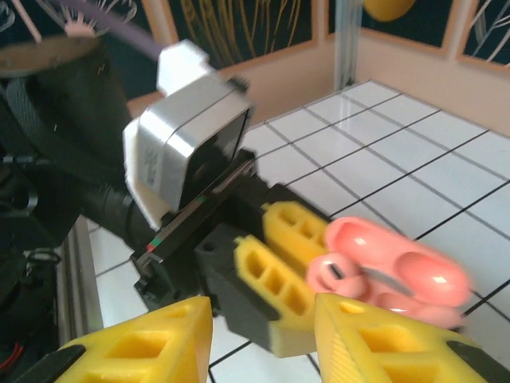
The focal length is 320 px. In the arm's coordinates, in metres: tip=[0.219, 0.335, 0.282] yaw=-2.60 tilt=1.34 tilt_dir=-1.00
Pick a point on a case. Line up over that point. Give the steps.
Case: at (398, 270)
Spot straight below the gripper: below the picture
Offset right in the picture ≈ 0.055 m
Offset up in the picture ≈ 0.032 m
Picture right, in the arm's axes = (cos(yaw), sin(yaw)) = (cos(-2.60), sin(-2.60)) = (-0.857, -0.516)
Picture up, in the arm's axes = (-sin(yaw), cos(yaw)) = (0.516, -0.857)
Move = offset right * picture right + offset up * picture up = 0.055 * (-0.857, -0.516) + 0.032 * (0.516, -0.857) = (-0.031, -0.056) m
Target = tip + move = (0.219, 0.335) + (-0.031, -0.056) = (0.188, 0.279) m
Distance to move = sqrt((-0.031)^2 + (-0.056)^2) = 0.064 m
Lined up already (within 0.02 m)? 0.064 >= 0.02, so no
